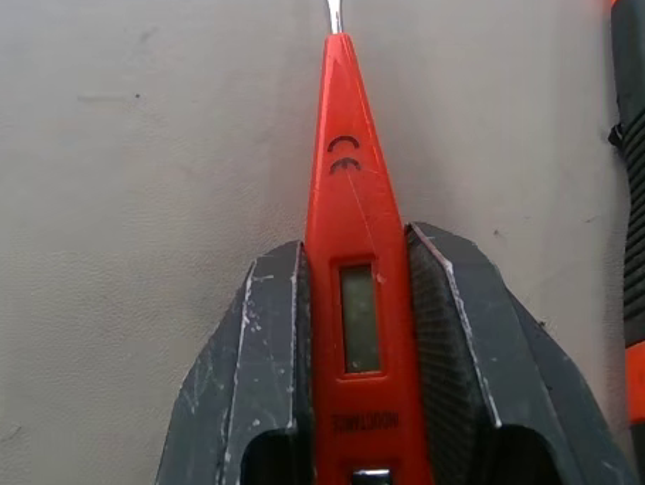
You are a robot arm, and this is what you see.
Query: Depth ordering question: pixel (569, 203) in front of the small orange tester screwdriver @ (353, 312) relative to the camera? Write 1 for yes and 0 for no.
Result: 0
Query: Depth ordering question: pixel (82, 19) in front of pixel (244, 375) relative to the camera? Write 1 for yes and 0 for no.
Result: 0
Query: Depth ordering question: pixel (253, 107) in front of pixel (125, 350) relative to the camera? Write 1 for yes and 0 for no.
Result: 0
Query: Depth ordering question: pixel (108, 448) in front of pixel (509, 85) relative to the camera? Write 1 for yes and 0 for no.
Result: 1
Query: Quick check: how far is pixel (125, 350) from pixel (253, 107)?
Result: 55 mm
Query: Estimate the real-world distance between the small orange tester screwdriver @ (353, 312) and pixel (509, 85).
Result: 69 mm
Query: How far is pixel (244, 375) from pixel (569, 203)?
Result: 78 mm
